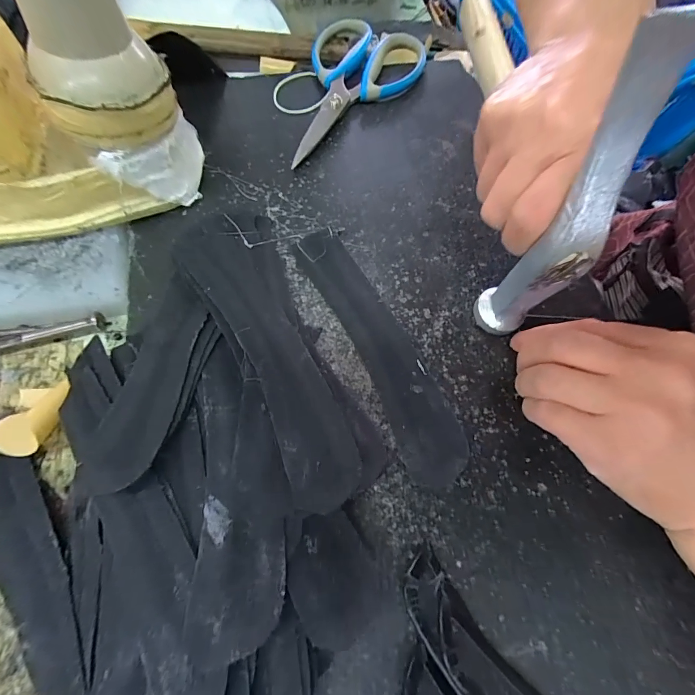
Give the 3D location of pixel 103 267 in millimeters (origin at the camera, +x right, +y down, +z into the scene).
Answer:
(-157, -52, 228)

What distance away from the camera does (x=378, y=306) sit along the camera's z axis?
22.6 cm

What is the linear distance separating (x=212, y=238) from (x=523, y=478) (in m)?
0.23

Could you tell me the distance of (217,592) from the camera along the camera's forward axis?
13.8cm

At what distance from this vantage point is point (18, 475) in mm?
194

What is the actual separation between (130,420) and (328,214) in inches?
7.12

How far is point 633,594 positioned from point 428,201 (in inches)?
10.08

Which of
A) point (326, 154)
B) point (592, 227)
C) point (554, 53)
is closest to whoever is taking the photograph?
point (592, 227)

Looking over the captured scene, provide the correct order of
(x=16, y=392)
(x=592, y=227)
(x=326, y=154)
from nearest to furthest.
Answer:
(x=592, y=227) → (x=16, y=392) → (x=326, y=154)

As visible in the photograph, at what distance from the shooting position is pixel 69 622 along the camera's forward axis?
16.0cm

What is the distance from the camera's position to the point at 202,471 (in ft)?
0.54

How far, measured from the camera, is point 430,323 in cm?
22.3

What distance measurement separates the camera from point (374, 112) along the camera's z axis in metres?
0.30

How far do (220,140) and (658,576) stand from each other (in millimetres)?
387

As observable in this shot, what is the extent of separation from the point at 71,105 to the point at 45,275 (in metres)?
0.10

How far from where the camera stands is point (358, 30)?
344 millimetres

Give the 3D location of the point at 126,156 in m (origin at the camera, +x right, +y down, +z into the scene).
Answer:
(-0.132, -0.114, 0.212)

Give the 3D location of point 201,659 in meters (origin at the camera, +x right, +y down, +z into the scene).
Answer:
(-0.053, 0.114, 0.130)

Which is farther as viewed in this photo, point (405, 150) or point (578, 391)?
point (405, 150)

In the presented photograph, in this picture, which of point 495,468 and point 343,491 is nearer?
point 343,491

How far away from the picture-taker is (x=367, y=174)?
0.27 metres

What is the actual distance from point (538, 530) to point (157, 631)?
17.6 centimetres

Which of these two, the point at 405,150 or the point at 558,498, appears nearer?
the point at 558,498
